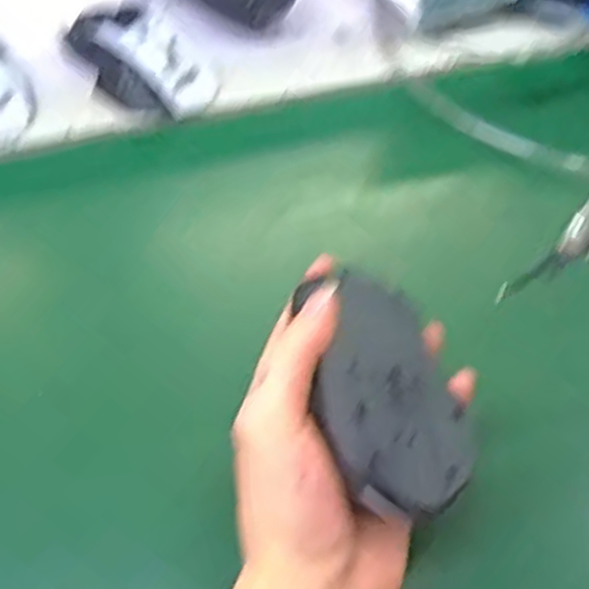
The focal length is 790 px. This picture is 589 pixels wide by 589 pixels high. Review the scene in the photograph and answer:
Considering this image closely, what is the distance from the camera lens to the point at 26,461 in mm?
623

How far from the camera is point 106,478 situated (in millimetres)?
649

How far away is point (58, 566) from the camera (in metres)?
0.598

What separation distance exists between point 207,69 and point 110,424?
12.03 inches

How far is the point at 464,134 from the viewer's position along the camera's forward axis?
53.2cm

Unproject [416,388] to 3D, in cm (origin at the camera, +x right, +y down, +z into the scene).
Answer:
(5.1, 3.9, 32.9)

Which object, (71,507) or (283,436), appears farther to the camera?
(71,507)

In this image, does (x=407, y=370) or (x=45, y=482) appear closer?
(x=407, y=370)

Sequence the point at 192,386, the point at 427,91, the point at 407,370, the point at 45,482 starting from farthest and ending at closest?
the point at 192,386, the point at 45,482, the point at 427,91, the point at 407,370

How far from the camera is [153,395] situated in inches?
26.95

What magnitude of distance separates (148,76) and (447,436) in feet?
1.025

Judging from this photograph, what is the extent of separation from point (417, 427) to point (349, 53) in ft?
1.145

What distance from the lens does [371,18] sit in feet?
1.950

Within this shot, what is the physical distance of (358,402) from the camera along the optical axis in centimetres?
30.3

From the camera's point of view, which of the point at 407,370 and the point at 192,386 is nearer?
the point at 407,370

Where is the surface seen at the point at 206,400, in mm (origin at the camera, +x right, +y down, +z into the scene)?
(-77, 94, 700)

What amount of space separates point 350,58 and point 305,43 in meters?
0.035

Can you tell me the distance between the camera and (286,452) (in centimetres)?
28.0

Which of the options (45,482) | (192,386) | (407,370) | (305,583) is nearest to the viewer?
(305,583)

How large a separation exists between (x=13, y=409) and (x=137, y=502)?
4.94 inches

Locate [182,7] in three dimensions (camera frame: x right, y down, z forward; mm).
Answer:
(-83, -212, 592)

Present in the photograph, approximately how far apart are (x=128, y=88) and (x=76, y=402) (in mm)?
273

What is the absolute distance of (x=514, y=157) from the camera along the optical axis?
1.710 ft
